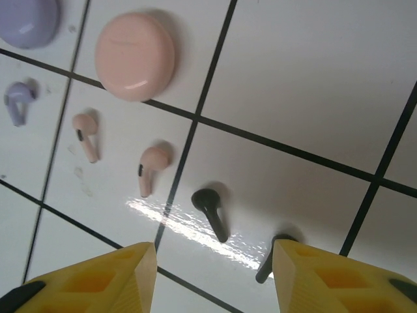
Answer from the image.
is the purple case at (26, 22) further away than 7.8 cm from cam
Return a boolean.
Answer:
true
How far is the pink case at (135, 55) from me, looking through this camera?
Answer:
around 14 cm
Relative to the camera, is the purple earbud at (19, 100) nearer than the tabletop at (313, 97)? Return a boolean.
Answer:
false
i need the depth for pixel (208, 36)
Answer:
around 15 cm
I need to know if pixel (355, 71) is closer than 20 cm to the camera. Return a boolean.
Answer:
true
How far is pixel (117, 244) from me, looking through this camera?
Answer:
around 18 cm
